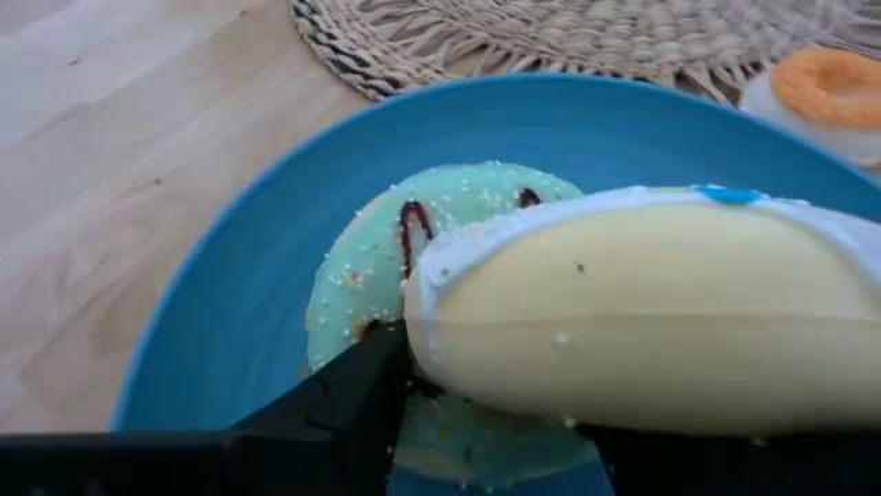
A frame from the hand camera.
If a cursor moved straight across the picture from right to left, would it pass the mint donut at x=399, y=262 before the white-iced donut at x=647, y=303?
no

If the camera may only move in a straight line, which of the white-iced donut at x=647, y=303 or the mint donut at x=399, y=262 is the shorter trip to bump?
the white-iced donut

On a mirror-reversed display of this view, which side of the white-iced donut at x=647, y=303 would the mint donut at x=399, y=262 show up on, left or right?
right

